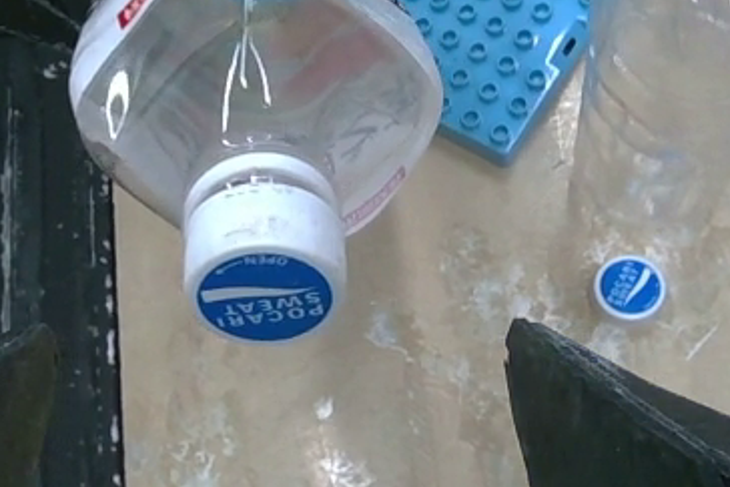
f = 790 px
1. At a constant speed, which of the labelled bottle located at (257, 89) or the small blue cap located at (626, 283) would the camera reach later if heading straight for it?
the small blue cap
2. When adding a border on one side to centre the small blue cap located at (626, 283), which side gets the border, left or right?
right
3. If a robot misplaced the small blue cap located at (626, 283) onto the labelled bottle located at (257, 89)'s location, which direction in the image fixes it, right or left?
right
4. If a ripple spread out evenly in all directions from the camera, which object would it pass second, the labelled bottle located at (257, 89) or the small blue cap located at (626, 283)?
the small blue cap
